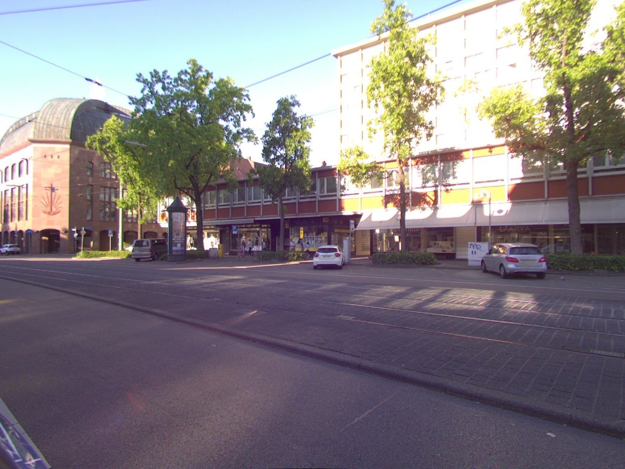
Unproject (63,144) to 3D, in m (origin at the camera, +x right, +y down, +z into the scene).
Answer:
(-36.45, -12.87, 56.87)

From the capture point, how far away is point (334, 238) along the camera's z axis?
3724 cm

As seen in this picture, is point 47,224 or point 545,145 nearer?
point 545,145

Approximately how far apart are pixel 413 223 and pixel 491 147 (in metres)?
7.20

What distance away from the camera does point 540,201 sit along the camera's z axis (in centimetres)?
2476

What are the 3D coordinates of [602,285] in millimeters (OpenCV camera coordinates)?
(11006, 1890, 14841)

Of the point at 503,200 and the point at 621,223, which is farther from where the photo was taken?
the point at 503,200

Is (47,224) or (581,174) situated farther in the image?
(47,224)

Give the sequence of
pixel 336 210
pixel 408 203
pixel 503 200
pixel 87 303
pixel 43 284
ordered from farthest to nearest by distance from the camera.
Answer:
pixel 336 210 > pixel 408 203 > pixel 503 200 > pixel 43 284 > pixel 87 303

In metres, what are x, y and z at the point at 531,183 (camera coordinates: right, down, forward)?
(13.95, -3.14, 24.94)

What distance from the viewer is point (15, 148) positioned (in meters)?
62.7

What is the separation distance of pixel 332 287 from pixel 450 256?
2027 centimetres

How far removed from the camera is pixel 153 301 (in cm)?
907

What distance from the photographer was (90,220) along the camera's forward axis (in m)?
60.0

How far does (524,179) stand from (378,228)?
10.3 metres

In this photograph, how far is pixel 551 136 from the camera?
18.6 meters

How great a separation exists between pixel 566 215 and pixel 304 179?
1815 centimetres

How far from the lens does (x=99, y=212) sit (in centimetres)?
6073

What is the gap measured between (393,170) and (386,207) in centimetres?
294

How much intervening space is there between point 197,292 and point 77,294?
10.4 ft

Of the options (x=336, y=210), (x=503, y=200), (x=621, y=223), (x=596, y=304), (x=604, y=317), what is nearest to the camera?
(x=604, y=317)

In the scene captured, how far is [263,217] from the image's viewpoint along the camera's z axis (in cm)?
3899

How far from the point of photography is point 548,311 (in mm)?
7766
